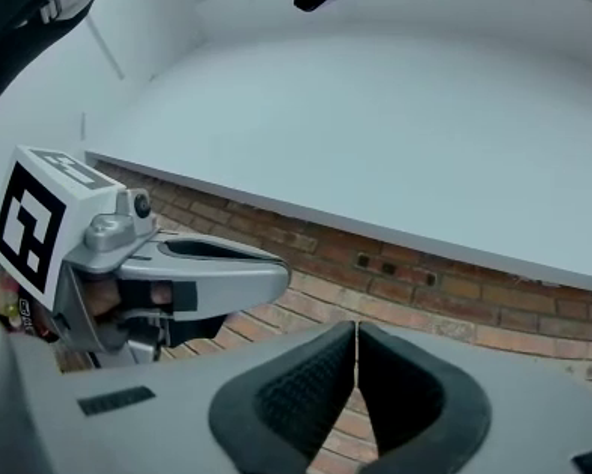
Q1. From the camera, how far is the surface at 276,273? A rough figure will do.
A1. 16 cm

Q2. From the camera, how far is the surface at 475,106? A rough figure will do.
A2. 58 cm

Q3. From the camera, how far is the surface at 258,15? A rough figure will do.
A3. 158 cm

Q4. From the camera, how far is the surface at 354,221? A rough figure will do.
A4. 56 cm

